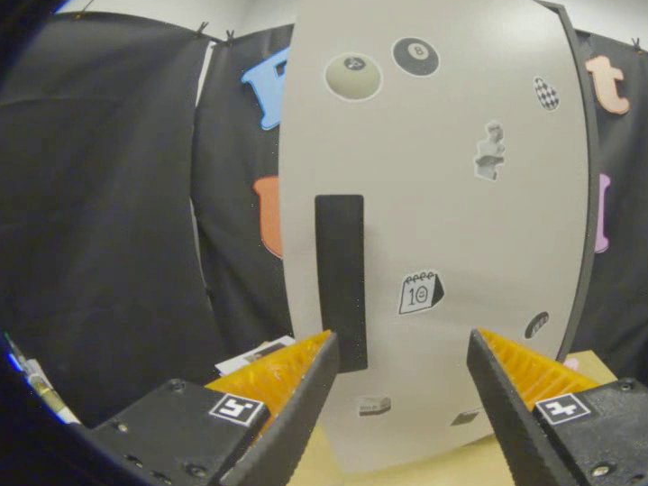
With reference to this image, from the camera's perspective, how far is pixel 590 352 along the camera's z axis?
0.602m

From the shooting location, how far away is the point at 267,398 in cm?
9.7

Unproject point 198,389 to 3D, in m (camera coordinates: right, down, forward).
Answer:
(-0.052, 0.063, 0.089)

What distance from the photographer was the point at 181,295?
0.901 meters

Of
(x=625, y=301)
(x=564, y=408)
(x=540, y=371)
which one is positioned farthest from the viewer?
(x=625, y=301)

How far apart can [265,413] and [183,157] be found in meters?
0.992

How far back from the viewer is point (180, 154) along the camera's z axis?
0.856 meters

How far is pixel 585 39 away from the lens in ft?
1.398

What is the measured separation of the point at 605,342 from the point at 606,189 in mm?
707

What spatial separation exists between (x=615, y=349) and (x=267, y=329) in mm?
1391

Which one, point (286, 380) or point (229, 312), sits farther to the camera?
point (229, 312)

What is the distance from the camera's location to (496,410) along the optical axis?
0.085 meters

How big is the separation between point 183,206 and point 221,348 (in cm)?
60.4

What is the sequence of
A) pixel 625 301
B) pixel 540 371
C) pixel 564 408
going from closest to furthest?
1. pixel 564 408
2. pixel 540 371
3. pixel 625 301

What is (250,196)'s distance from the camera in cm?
90.1

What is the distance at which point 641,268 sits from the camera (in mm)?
547

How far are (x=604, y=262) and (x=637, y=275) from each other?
0.196 meters

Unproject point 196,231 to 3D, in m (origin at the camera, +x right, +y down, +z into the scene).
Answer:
(-0.470, -0.037, 0.977)

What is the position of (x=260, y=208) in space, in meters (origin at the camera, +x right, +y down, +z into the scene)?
(-0.206, -0.118, 0.898)

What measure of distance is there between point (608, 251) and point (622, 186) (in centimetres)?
26.5

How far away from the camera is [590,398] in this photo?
5.0 cm

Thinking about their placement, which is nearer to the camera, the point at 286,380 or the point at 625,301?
the point at 286,380

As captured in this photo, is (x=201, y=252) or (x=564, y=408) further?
(x=201, y=252)
